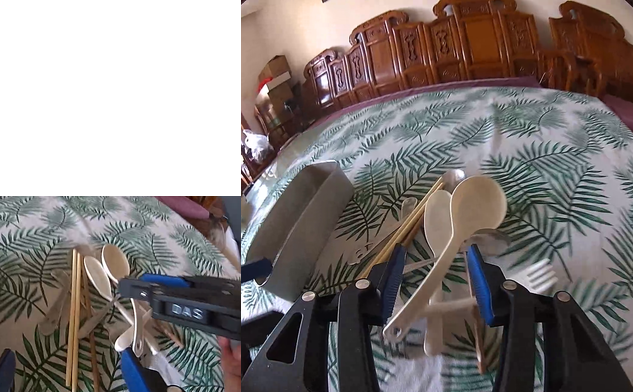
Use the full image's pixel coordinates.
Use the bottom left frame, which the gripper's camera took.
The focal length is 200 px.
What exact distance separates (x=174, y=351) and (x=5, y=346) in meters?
0.194

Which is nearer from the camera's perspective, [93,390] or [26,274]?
[93,390]

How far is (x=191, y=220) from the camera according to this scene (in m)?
1.087

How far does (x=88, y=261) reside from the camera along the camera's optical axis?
269 millimetres

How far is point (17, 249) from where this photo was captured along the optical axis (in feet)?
0.906

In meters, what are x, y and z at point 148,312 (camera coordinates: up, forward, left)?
(-0.022, 0.250, -0.035)

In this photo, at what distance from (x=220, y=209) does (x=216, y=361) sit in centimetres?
159.0

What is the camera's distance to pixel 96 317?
231mm

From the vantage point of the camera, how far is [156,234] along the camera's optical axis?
435mm

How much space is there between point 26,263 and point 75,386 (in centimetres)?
18.5

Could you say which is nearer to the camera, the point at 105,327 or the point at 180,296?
the point at 180,296

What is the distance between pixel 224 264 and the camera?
0.456 metres

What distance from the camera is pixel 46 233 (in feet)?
1.072

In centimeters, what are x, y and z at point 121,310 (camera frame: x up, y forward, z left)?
(-2.0, 24.8, -0.1)

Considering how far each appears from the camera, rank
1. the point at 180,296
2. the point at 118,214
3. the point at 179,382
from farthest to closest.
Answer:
the point at 118,214 → the point at 179,382 → the point at 180,296

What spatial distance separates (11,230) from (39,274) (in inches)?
5.05

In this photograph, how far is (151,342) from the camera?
22.6 centimetres

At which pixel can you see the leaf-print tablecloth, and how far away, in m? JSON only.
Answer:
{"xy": [102, 208], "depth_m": 0.457}
